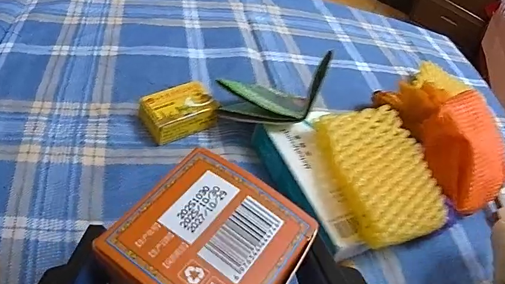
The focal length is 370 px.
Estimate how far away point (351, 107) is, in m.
0.263
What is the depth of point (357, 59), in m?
0.316
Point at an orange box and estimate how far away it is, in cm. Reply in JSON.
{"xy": [211, 245], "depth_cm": 8.8}
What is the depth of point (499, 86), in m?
1.062
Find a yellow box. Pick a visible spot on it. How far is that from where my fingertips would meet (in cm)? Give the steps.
Where the fingertips would meet: at (204, 234), depth ~ 13.1 cm
Yellow box: at (185, 110), depth ~ 21.0 cm
Ahead = object depth - fingertip depth = 21.0 - 13.1 = 7.9 cm
Right of the fingertips ~ -1.1 cm
Down from the fingertips ~ -5.0 cm
Distance = sqrt(ahead**2 + right**2 + down**2) = sqrt(7.9**2 + (-1.1)**2 + (-5.0)**2) = 9.4 cm
